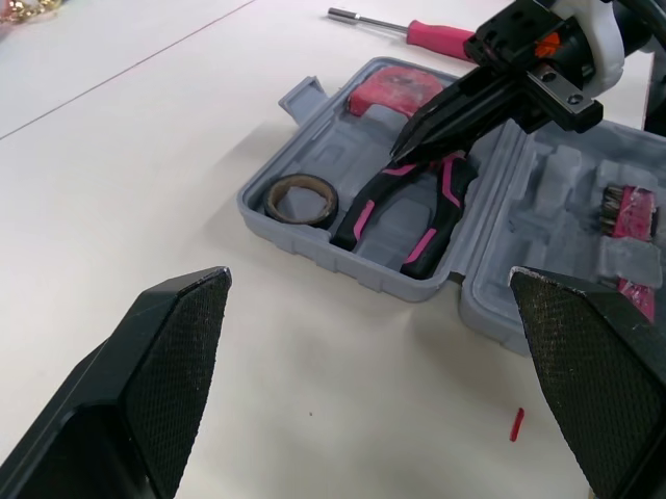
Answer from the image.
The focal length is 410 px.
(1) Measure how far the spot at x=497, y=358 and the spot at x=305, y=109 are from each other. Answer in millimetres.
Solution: Going straight from the spot at x=497, y=358 to the spot at x=305, y=109 covers 194 mm.
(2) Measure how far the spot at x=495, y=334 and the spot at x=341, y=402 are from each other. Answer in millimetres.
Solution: Going straight from the spot at x=495, y=334 to the spot at x=341, y=402 covers 79 mm.
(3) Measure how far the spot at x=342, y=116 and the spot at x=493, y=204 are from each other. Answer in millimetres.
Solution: Going straight from the spot at x=342, y=116 to the spot at x=493, y=204 covers 127 mm.
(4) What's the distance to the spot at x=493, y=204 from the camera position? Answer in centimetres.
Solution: The estimated depth of the spot at x=493, y=204 from the camera is 23 cm.
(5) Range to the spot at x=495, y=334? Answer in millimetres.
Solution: Along the camera's viewing axis, the spot at x=495, y=334 is 192 mm out.
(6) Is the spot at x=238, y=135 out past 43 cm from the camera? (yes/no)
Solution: no
